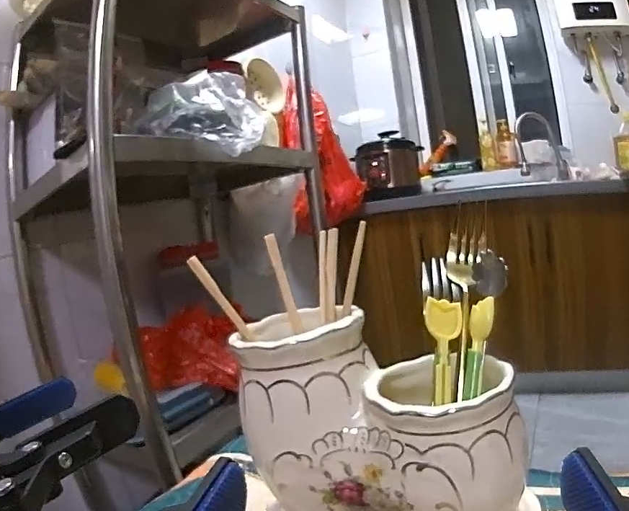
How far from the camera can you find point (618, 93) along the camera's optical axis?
1611 mm

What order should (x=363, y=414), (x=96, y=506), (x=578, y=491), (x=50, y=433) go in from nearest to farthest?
(x=578, y=491) < (x=50, y=433) < (x=363, y=414) < (x=96, y=506)

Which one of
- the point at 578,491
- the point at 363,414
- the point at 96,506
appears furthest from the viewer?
the point at 96,506

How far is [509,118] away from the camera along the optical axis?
2035 millimetres

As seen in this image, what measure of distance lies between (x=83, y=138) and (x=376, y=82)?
5.903ft

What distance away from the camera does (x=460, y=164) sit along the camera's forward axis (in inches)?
82.78

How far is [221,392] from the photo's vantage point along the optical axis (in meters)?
0.71

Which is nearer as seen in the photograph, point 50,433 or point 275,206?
point 50,433

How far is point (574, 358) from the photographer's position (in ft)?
4.52

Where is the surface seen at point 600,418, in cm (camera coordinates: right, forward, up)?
(93.1, 116.4, -51.2)

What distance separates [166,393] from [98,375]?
7.72 inches

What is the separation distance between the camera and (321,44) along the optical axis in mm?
1924

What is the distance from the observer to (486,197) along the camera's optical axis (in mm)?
1476

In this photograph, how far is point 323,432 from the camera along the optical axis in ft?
0.72

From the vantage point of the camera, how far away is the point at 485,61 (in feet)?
6.76

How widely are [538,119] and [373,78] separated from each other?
2.692ft

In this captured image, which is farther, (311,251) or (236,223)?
(311,251)

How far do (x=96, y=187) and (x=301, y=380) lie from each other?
44.6 centimetres

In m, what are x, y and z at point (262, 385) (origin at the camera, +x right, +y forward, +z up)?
(-0.030, 0.234, -0.069)

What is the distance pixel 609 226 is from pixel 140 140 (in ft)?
4.64

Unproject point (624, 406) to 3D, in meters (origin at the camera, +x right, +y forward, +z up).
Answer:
(1.055, 1.187, -0.490)

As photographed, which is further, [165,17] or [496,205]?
[496,205]

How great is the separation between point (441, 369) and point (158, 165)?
22.50 inches
